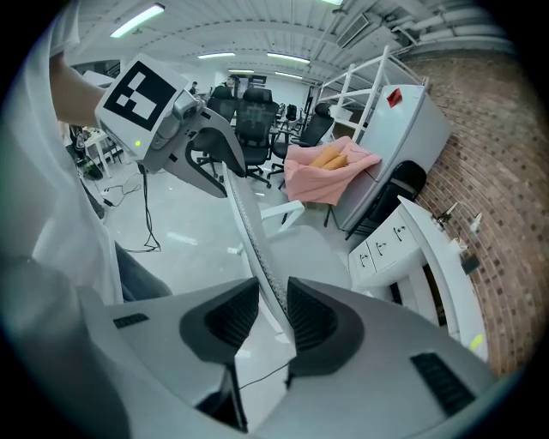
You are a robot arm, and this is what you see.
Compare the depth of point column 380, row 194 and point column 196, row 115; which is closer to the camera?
Point column 196, row 115 is closer.
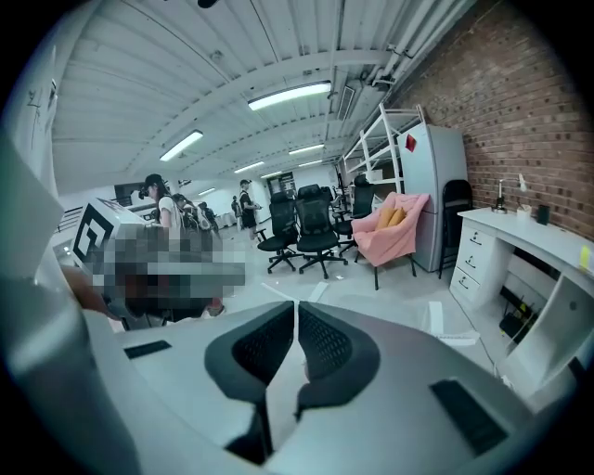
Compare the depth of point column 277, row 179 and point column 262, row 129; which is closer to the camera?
Point column 262, row 129 is closer.
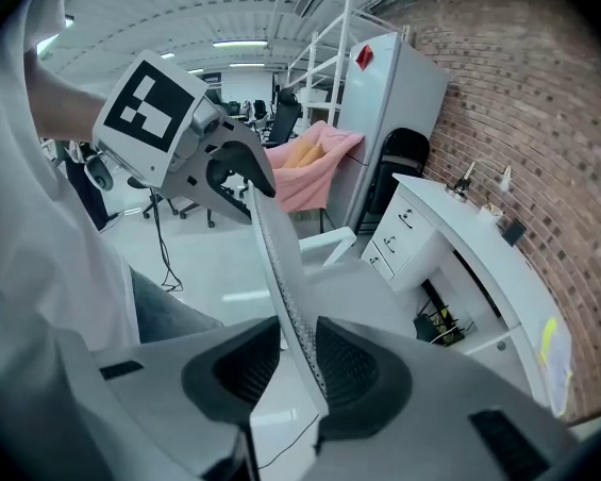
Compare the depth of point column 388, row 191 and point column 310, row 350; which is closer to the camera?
Point column 310, row 350 is closer.
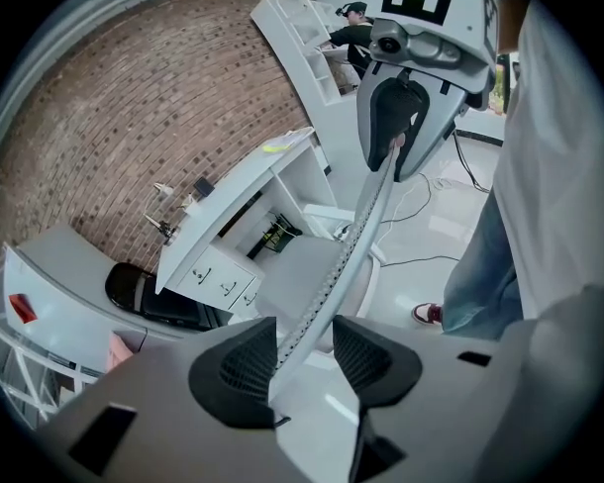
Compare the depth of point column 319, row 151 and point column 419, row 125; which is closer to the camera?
Point column 419, row 125 is closer.
